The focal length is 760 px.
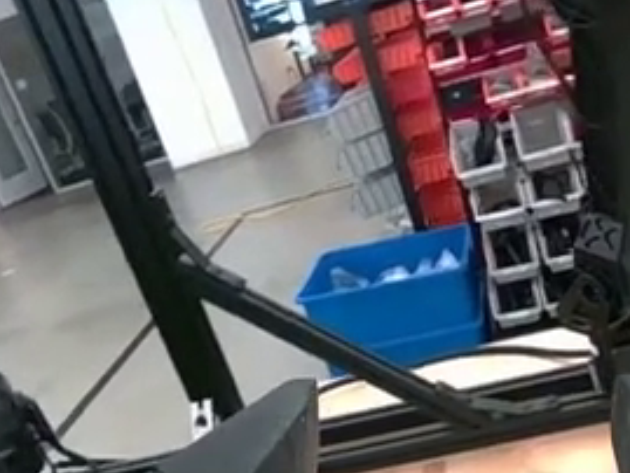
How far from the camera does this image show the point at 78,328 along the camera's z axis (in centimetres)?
400.6

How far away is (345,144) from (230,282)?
87.37 inches

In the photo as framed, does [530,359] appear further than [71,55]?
Yes

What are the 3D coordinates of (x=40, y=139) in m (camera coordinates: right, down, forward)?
(-2.047, -0.726, 5.980)

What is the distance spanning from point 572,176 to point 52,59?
1847 millimetres

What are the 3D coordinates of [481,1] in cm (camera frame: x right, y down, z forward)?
(47.1, -66.0, 212.3)

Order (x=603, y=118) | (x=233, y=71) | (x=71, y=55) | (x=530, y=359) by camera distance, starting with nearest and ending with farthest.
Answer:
(x=603, y=118) < (x=71, y=55) < (x=530, y=359) < (x=233, y=71)

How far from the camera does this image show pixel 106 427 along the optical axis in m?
2.89

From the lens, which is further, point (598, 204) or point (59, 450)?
point (59, 450)

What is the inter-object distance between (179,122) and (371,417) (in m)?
5.54

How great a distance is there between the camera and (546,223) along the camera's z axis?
220.7cm

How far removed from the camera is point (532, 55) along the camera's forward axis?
2.21m

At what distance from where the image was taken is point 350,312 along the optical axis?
7.596 ft

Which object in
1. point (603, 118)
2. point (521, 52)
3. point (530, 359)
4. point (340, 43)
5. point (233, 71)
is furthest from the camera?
point (233, 71)

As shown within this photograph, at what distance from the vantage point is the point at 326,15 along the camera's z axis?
2602mm

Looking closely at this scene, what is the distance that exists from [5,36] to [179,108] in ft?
4.24

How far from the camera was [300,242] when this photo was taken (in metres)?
4.22

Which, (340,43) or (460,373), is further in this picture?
(340,43)

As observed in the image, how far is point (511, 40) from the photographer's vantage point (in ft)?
7.14

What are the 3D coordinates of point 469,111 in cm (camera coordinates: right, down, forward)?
(48.8, -39.1, 235.7)

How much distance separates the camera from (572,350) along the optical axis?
721 mm

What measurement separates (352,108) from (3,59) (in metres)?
3.94

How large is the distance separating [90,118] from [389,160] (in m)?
2.19
